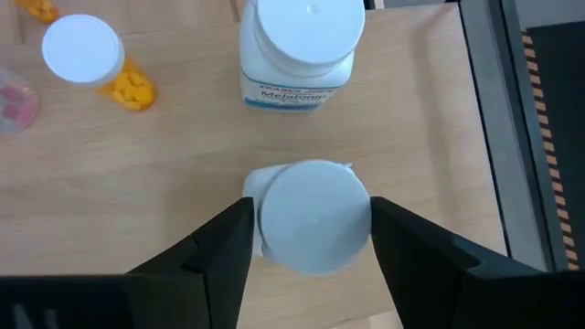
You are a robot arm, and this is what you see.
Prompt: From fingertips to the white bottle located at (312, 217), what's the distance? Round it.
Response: Roughly 1 cm.

